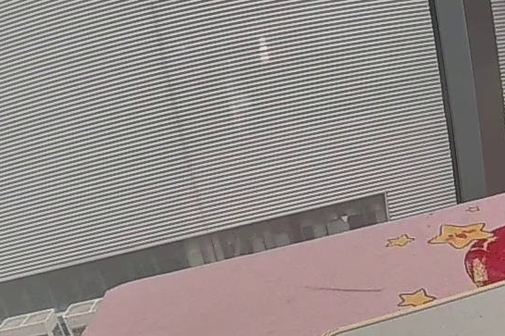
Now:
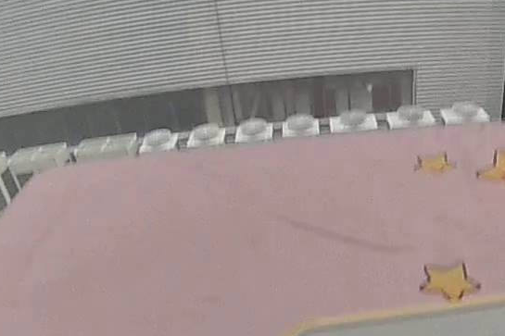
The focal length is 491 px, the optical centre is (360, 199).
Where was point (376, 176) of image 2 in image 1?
[359, 253]
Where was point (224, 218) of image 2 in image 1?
[261, 292]
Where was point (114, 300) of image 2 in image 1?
out of view
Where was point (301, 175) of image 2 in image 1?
[311, 262]
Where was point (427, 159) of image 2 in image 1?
[394, 240]
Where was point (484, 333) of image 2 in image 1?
[438, 317]
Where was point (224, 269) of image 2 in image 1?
[270, 317]
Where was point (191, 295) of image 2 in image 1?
[253, 333]
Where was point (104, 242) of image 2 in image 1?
[179, 317]
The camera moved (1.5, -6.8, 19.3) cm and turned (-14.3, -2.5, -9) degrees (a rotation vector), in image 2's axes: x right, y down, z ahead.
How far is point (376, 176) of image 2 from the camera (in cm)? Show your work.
In image 1: (359, 253)
Lens distortion: small
With the camera's turn undone = (359, 253) rotated by (14.3, 2.5, 9) degrees = (382, 131)
Parallax in y = 131 - 176 = -45 px
Pixels from centre = 131 - 199 = -68 px
Depth = (focal length × move down - pixels from centre × move ahead) / parallax = (491 × (-6.8) - (-68) × 19.3) / (-45) = (-3338.8 - (-1312.4)) / (-45) = -2026.4 / (-45) = 45.0 cm
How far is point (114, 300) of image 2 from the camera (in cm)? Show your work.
In image 1: out of view, so can't triangulate
Estimated depth ≈ 30.8 cm
